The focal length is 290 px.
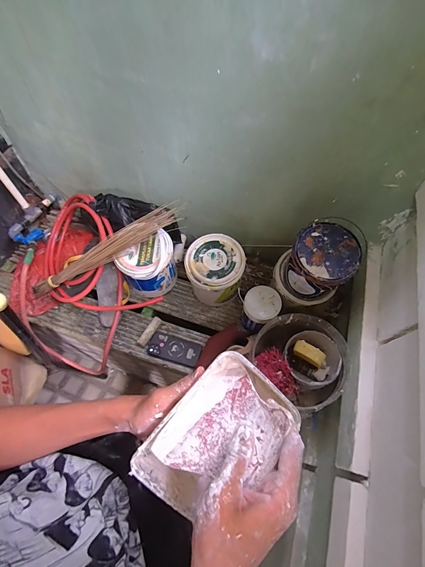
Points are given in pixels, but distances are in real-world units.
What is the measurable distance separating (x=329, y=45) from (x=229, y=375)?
1.832 feet

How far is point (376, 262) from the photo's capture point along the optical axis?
2.611 feet

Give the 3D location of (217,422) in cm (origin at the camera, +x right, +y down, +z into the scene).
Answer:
(0.5, 14.0, 29.1)

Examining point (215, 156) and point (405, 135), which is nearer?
point (405, 135)

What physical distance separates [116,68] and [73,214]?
620 mm

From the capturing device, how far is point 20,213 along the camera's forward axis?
1.08 metres

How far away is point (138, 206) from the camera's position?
972 millimetres

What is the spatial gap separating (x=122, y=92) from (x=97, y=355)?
0.94 metres

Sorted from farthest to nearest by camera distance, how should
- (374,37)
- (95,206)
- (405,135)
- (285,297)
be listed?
1. (95,206)
2. (285,297)
3. (405,135)
4. (374,37)

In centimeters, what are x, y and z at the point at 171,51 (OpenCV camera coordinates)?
(-8.3, -46.7, 58.1)

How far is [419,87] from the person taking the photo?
495 mm

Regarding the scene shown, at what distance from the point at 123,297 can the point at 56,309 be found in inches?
9.01

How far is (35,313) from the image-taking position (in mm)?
997

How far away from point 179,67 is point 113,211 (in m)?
0.49

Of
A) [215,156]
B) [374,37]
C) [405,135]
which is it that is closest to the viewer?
[374,37]

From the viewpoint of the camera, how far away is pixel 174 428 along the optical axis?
298 millimetres

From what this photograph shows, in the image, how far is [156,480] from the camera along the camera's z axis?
31.7cm

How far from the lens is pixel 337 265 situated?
0.67m

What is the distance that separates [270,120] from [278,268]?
15.70 inches

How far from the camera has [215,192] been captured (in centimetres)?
86.0

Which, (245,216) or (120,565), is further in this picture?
(245,216)

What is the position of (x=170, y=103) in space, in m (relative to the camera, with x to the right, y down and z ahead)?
(-0.098, -0.423, 0.677)

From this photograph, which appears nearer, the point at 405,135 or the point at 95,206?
the point at 405,135
